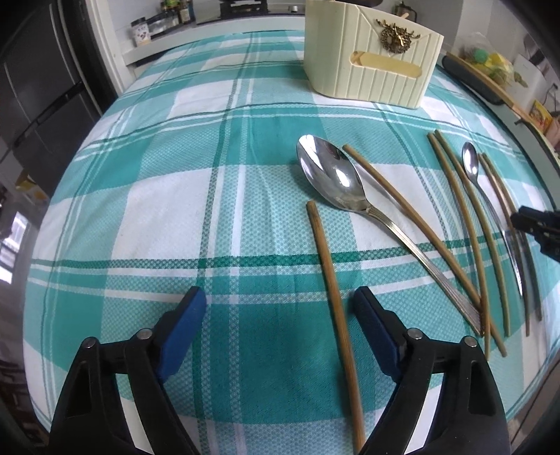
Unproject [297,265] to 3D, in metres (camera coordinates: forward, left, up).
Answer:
(0.124, -0.011, -0.019)

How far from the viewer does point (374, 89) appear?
0.20 metres

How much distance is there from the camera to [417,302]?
0.357 ft

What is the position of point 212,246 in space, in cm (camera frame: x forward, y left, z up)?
(13.0, 4.1, -0.9)

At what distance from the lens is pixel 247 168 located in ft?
0.52

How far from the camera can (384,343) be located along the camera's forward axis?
0.07m

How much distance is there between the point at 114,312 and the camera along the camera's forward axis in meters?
0.11

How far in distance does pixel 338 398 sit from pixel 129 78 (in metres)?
0.88

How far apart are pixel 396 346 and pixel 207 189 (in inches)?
5.88

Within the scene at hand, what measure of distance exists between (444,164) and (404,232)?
0.362 ft

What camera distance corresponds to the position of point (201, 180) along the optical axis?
0.16 m

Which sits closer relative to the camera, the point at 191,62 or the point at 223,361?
the point at 223,361

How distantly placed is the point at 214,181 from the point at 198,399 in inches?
5.79

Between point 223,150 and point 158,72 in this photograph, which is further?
point 158,72

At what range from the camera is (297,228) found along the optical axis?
135 millimetres

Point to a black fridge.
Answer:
(38,87)

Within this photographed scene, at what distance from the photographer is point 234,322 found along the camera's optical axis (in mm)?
109

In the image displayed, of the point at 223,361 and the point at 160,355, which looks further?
the point at 223,361
